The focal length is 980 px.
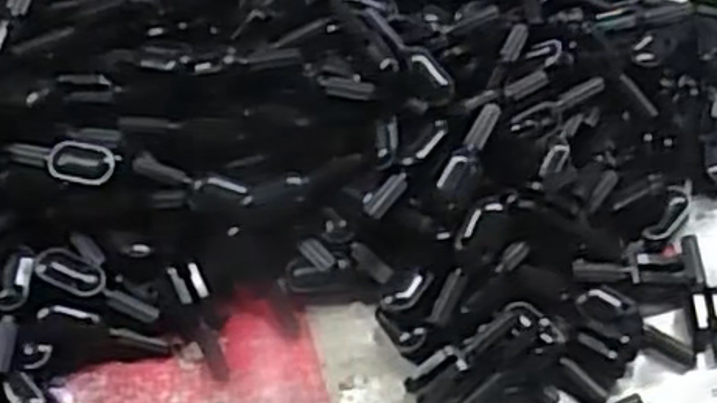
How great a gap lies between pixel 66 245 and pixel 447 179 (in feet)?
0.43

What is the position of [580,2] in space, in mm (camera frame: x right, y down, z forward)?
(88, -78, 383)

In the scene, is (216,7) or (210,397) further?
(216,7)

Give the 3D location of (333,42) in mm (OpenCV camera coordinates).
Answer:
(-9, -56, 347)

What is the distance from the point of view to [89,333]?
1.074 feet

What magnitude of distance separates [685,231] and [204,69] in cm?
17.9

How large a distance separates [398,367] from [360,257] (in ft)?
0.13

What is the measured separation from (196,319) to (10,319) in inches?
2.36

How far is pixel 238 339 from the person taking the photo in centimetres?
33.6

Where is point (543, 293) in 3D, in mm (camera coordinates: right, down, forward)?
(63, 31, 328)

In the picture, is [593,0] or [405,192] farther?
[593,0]

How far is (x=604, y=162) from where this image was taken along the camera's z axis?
34.5 cm

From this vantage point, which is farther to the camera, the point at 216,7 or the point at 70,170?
the point at 216,7

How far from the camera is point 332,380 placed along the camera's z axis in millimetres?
325

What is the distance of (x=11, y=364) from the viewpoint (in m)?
0.32

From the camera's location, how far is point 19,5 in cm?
35.6

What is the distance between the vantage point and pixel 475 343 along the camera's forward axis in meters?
0.31

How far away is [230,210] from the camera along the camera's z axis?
1.085 feet

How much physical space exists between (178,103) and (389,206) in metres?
0.08

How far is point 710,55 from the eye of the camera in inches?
14.66

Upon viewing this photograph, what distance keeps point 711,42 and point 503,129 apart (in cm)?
10.4
